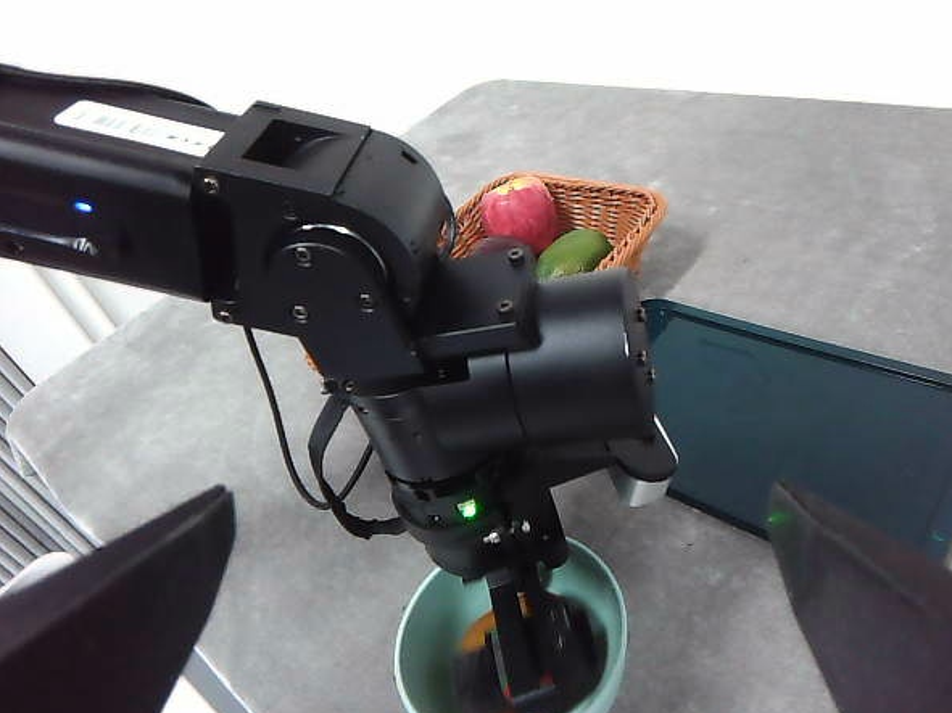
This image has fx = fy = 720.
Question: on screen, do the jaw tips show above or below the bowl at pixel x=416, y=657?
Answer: Above.

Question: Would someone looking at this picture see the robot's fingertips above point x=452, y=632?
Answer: Yes.

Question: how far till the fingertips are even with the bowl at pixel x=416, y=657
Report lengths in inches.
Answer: 7.5 in.

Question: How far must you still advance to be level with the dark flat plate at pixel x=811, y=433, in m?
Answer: 0.312 m.

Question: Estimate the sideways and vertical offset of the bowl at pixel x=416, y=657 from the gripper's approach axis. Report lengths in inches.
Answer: 1.8 in to the left, 8.9 in down.

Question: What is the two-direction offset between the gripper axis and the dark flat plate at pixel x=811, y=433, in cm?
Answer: 20.0 cm to the right, 16.0 cm down.

